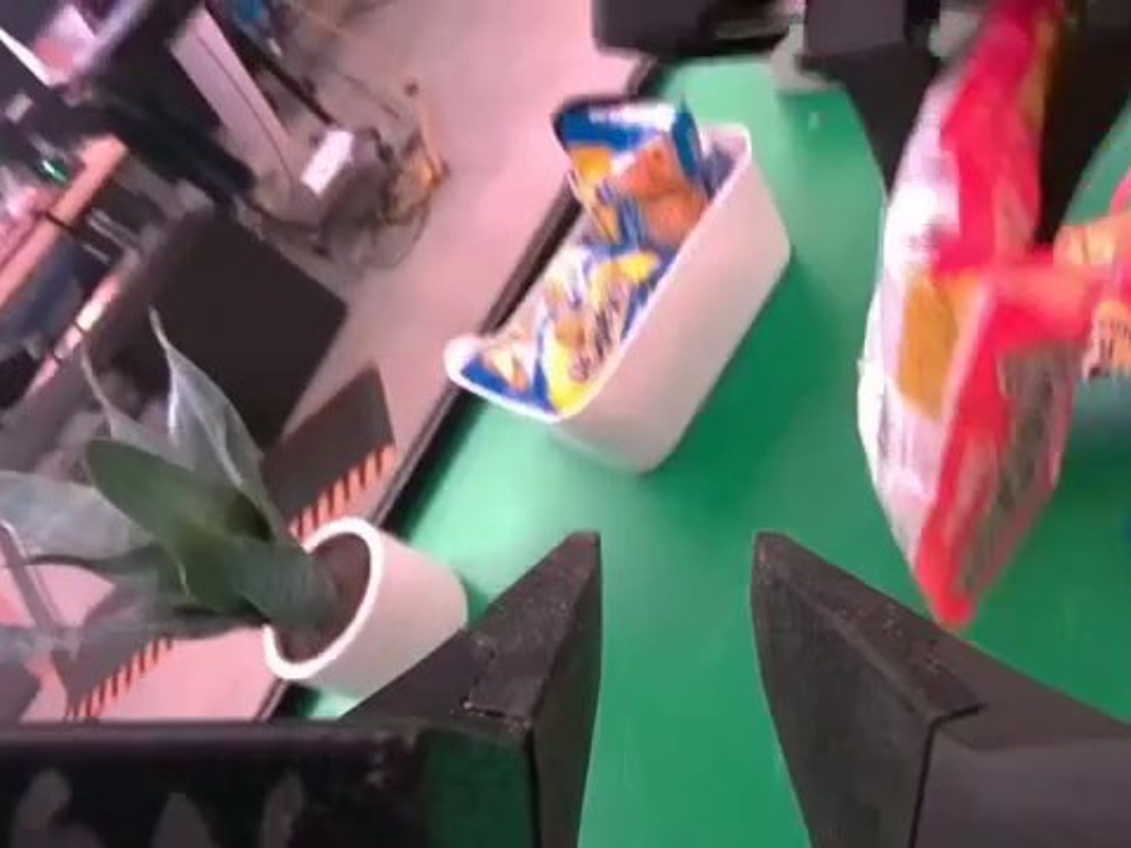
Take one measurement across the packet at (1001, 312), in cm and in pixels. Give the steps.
Actual size ≈ 4.2 cm
Endpoints: (878, 291), (1087, 327)
Size in the image = √((1087 − 878)² + (327 − 291)²) = 212 px
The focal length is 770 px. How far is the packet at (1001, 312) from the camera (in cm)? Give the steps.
Depth = focal length × actual size / size in the image = 770 × 4.2 / 212 = 15.3 cm
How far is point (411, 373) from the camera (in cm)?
236.3
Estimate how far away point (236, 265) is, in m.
2.467
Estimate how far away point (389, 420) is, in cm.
229.3
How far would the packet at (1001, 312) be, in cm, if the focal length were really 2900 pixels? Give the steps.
Depth = focal length × actual size / size in the image = 2900 × 4.2 / 212 = 57.5 cm
